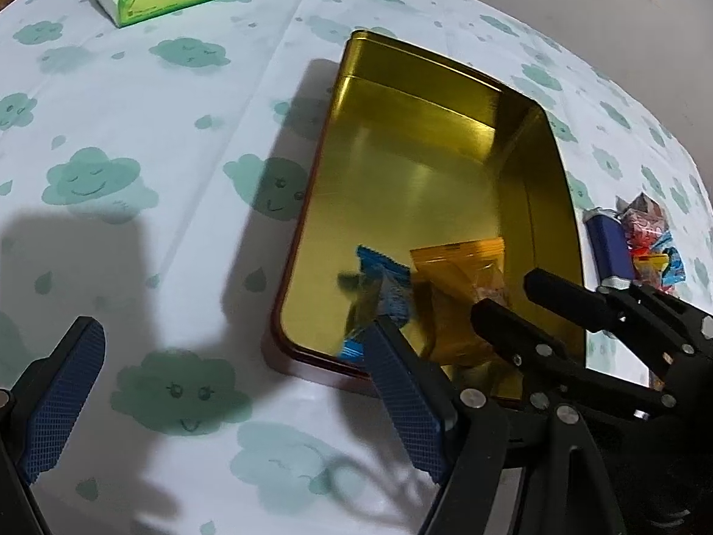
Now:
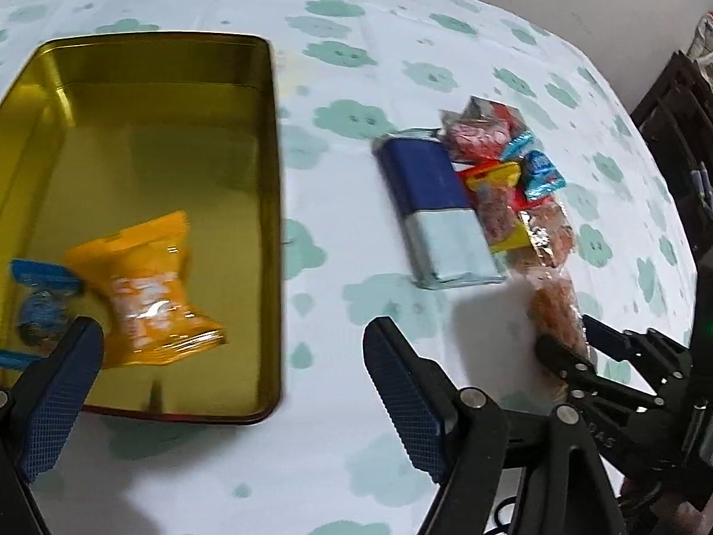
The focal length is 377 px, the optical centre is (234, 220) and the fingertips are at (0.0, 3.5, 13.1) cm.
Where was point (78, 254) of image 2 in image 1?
[425, 256]
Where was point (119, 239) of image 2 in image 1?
[462, 250]
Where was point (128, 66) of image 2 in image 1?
[411, 79]
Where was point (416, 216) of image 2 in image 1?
[611, 281]
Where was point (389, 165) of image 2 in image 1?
[595, 236]
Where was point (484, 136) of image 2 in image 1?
[650, 228]
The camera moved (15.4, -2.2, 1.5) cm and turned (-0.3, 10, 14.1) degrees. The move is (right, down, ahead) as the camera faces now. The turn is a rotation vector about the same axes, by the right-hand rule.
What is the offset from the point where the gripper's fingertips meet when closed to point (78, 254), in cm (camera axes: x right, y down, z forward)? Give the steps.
Match in image 1: (425, 256)
Lens distortion: too large to triangulate
Estimated depth ≈ 18.5 cm
Right of the camera ≈ -8.2 cm
Down from the camera ≈ 1.8 cm
From the fingertips = (right, down, depth) - fingertips = (-8.2, 1.8, 18.5) - (0.0, 3.5, 13.1) = (-8.2, -1.7, 5.4) cm
Between the fingers? no
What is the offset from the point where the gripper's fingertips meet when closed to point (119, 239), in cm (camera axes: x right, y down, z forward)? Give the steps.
Match in image 1: (462, 250)
Lens distortion: too large to triangulate
Estimated depth ≈ 18.6 cm
Right of the camera ≈ -5.9 cm
Down from the camera ≈ 1.0 cm
From the fingertips = (right, down, depth) - fingertips = (-5.9, 1.0, 18.6) - (0.0, 3.5, 13.1) = (-5.9, -2.5, 5.5) cm
Between the fingers? no
